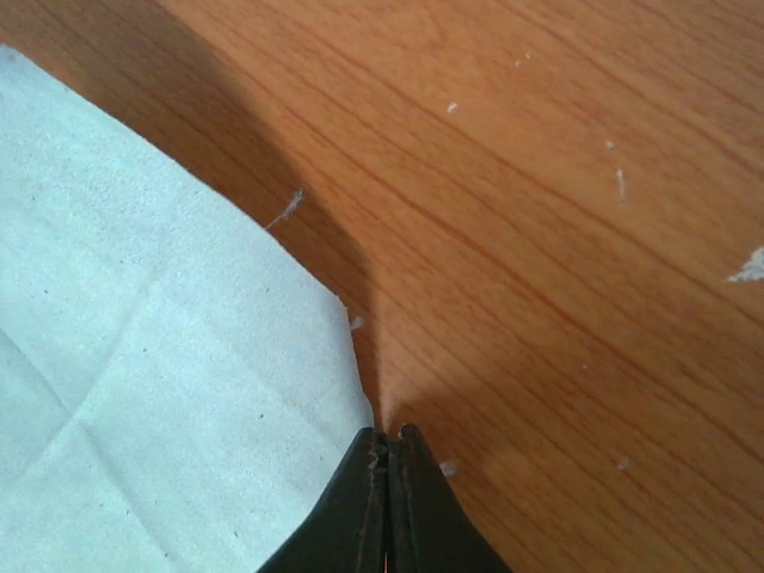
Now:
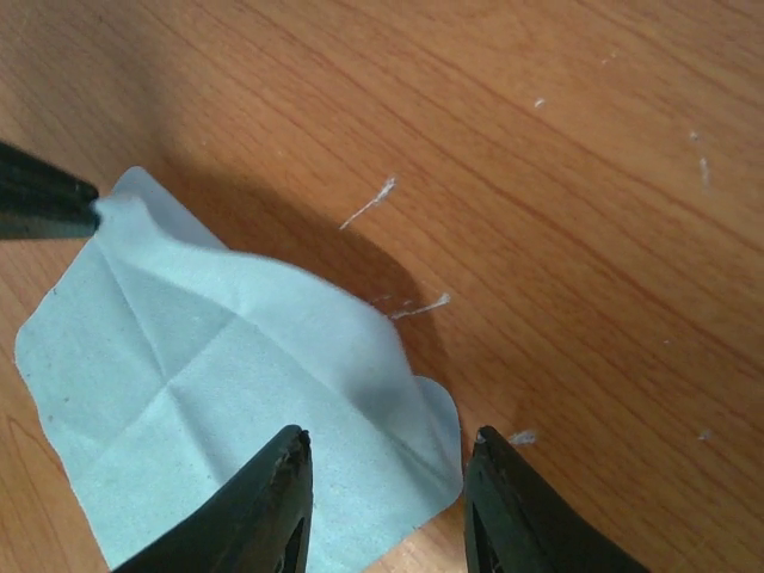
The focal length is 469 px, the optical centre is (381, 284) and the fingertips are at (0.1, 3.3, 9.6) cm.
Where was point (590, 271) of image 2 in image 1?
[507, 292]
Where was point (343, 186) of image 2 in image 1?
[249, 199]
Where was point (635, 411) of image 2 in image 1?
[555, 440]
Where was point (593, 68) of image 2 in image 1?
[507, 70]
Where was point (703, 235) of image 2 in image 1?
[620, 253]
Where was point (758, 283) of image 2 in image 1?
[675, 303]
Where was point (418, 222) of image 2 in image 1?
[328, 239]
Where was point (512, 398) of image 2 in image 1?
[431, 428]
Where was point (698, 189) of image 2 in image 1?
[615, 202]
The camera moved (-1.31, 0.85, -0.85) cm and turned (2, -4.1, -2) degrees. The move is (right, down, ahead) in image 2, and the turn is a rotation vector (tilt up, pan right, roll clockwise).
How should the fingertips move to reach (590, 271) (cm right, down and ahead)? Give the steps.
Same point in image 1: (507, 292)
Lens distortion: small
Corrected for the turn = (507, 292) rotated by (-2, 4.1, 2) degrees = (543, 314)
Disparity in x = 543 - 590 = -47 px
Pixels from centre = 543 - 381 = 162 px
Depth = (focal length × move right - pixels from centre × move ahead) / disparity = (469 × (-1.31) - 162 × (-0.85)) / (-47) = (-614.39 - (-137.7)) / (-47) = -476.69 / (-47) = 10.1 cm
Right of the camera = (x - centre x) × depth / focal length = (590 - 381) × 10.1 / 469 = 4.5 cm
Down from the camera = (y - centre y) × depth / focal length = (271 - 284) × 10.1 / 469 = -0.3 cm
Offset = (right, down, depth) - fingertips = (4.5, -0.3, 10.1) - (0.1, 3.3, 9.6) = (4.4, -3.6, 0.5) cm
If I closed now, would that point be between the fingertips? no
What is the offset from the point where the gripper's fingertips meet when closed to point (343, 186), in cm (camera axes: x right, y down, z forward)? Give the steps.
Same point in image 1: (249, 199)
Lens distortion: small
Corrected for the turn = (249, 199) rotated by (-2, 4.1, 2) degrees = (288, 213)
Disparity in x = 288 - 343 = -55 px
Pixels from centre = 288 - 381 = -93 px
Depth = (focal length × move right - pixels from centre × move ahead) / disparity = (469 × (-1.31) - (-93) × (-0.85)) / (-55) = (-614.39 - 79.05) / (-55) = -693.44 / (-55) = 12.6 cm
Right of the camera = (x - centre x) × depth / focal length = (343 - 381) × 12.6 / 469 = -1.0 cm
Down from the camera = (y - centre y) × depth / focal length = (186 - 284) × 12.6 / 469 = -2.6 cm
Offset = (right, down, depth) - fingertips = (-1.0, -2.6, 12.6) - (0.1, 3.3, 9.6) = (-1.1, -5.9, 3.0) cm
If I closed now, would that point be between the fingertips? no
